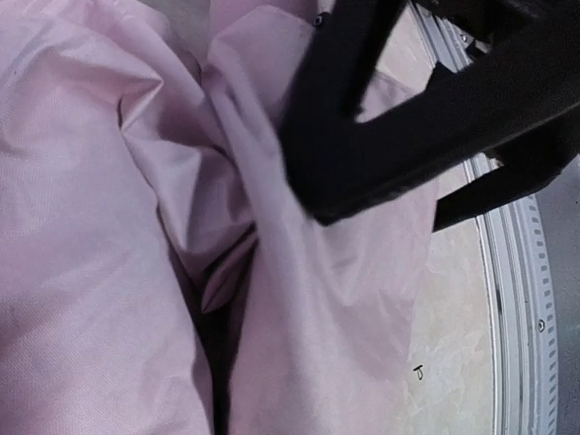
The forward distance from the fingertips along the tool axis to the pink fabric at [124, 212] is 8mm.
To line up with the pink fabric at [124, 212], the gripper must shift left.
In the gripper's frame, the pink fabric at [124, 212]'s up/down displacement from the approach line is 49mm up.
